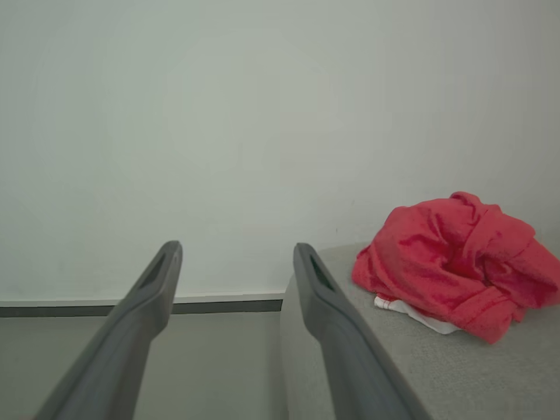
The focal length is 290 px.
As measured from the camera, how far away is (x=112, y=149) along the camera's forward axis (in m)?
0.640

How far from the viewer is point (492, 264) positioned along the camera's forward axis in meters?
0.305

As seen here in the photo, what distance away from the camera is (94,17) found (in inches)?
21.57

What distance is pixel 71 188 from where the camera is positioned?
0.661m

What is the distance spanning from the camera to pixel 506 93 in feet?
2.210

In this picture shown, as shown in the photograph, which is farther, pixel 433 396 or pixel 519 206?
pixel 519 206

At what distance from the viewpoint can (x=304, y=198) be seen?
2.387 ft

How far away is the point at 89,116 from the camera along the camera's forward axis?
2.000 ft

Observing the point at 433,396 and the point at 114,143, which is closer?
the point at 433,396

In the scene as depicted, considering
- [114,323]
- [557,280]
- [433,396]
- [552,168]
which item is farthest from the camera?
[552,168]

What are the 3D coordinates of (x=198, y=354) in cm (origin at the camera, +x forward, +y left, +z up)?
(68.2, 20.6, -36.7)

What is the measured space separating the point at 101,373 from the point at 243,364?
27.46 inches

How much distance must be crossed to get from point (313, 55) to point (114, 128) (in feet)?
1.514

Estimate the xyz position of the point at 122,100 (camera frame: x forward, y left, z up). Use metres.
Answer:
(0.607, 0.347, 0.244)

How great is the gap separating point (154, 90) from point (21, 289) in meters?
0.730

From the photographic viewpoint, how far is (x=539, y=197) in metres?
0.776

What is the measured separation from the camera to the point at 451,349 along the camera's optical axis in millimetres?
279

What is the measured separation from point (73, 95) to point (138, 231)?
0.345 meters

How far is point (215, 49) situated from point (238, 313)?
678mm

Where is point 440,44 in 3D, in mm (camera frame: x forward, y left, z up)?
(630, -319, 332)

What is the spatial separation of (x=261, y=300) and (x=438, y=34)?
73.8cm

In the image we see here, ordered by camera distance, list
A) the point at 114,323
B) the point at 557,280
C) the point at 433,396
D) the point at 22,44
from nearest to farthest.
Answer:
1. the point at 114,323
2. the point at 433,396
3. the point at 557,280
4. the point at 22,44

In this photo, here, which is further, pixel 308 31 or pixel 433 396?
pixel 308 31
